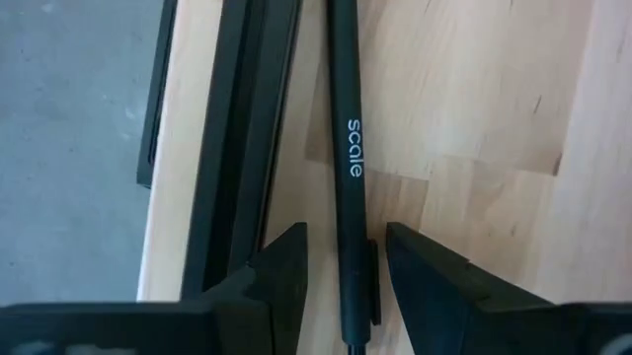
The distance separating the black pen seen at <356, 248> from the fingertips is 0.005 metres.
